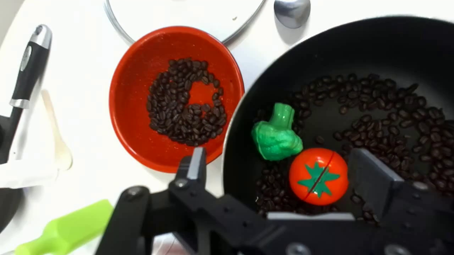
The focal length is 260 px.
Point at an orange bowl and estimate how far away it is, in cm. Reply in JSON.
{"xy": [128, 92], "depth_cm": 32.6}
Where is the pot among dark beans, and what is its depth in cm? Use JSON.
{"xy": [369, 132], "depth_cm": 29.1}
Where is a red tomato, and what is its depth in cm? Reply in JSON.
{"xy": [318, 177], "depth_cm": 24.9}
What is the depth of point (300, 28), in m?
0.308
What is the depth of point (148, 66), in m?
0.328
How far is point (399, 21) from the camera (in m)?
0.202
